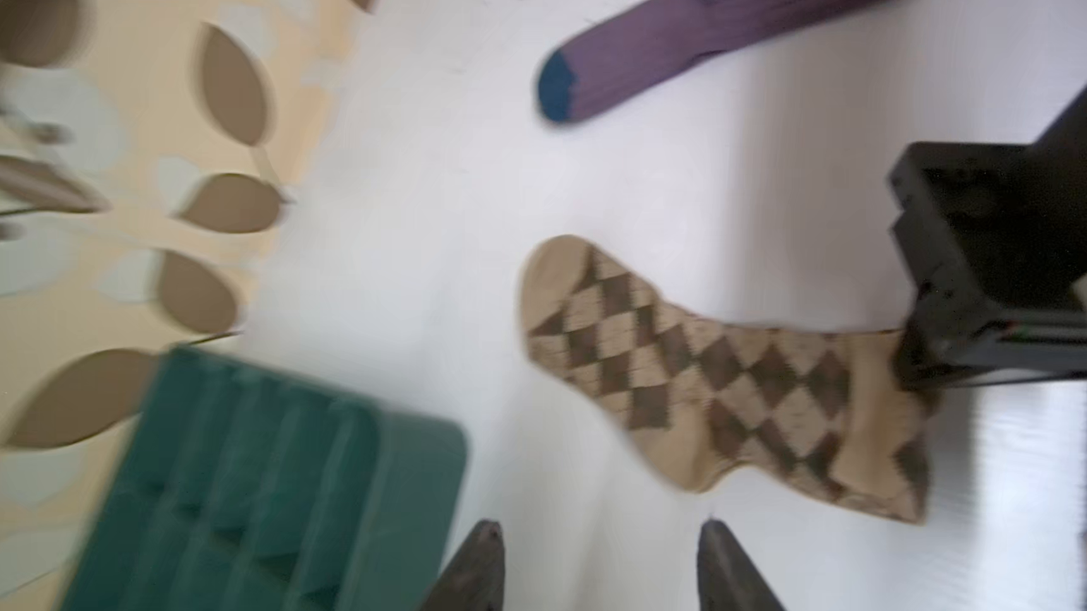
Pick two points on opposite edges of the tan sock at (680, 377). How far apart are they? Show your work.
Physical span ≈ 23.7 cm
Opposite edges: (525, 331), (924, 450)
Apparent span = √((924 - 525)² + (450 - 331)²) = 416 px
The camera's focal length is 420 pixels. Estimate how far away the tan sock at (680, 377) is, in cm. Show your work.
Depth = focal length · physical span / apparent span = 420 · 23.7 / 416 = 23.9 cm
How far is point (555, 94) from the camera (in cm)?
35.3
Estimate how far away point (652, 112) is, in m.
0.330
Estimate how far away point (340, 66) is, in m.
0.573
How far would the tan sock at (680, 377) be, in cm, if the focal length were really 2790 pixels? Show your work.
Depth = focal length · physical span / apparent span = 2790 · 23.7 / 416 = 158.9 cm
